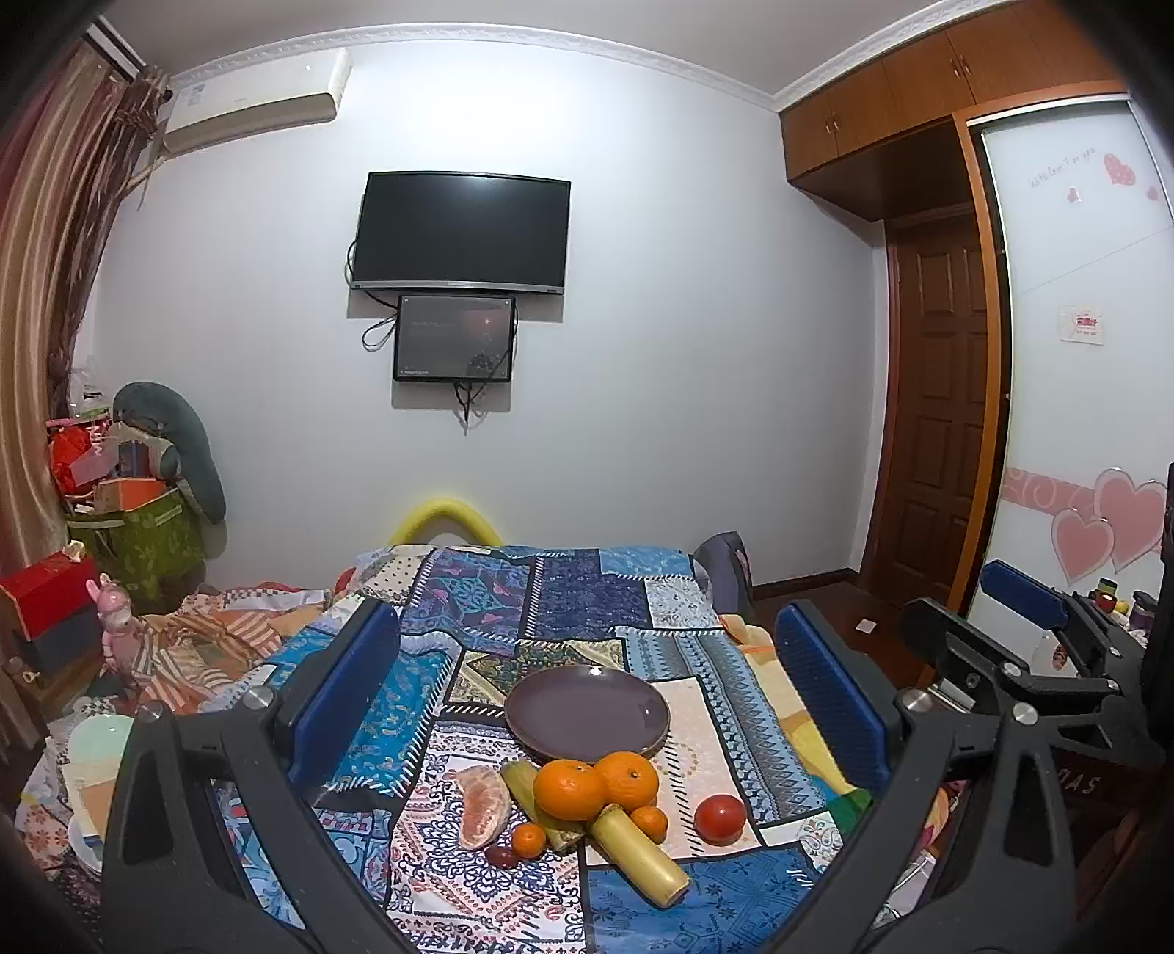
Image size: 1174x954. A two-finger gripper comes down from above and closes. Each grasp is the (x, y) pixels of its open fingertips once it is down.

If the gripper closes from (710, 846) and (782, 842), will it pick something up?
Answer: No

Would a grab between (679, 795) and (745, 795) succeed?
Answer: No

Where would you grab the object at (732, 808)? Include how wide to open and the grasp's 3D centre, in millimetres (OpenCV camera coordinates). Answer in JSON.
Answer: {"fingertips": [[683, 812], [751, 833]], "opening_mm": 70, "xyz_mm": [121, 327, 315]}

